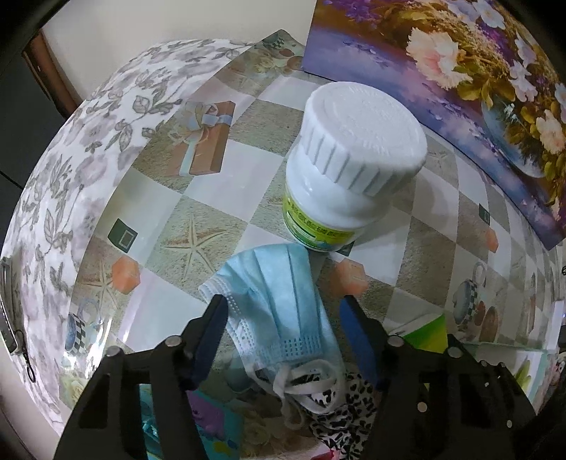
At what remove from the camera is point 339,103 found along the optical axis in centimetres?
6.6

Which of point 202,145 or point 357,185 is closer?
point 357,185

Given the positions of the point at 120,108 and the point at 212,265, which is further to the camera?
the point at 120,108

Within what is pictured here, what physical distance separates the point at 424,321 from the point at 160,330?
0.199 meters

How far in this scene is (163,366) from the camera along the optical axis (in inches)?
2.35

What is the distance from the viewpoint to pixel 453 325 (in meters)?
0.145

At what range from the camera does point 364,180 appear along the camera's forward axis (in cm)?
6.8

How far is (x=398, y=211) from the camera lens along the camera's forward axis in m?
0.171

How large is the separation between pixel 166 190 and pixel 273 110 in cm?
13.2

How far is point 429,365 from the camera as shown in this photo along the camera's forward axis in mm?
61

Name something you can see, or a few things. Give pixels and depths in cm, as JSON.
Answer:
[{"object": "leopard-print cloth", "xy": [340, 414], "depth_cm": 9.9}, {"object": "white pill bottle", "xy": [346, 159], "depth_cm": 6.4}, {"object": "light blue face mask", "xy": [279, 301], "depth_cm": 11.6}]

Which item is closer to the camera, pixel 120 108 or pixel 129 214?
pixel 129 214

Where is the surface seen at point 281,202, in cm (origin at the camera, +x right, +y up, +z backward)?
(-0.1, 3.1, -16.7)

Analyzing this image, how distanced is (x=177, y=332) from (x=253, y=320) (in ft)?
0.226

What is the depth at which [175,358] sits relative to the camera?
0.219ft

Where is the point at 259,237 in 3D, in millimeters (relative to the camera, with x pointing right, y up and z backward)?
(-17, 4, -159)

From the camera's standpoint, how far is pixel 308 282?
0.401 feet

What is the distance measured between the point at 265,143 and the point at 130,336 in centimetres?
20.3
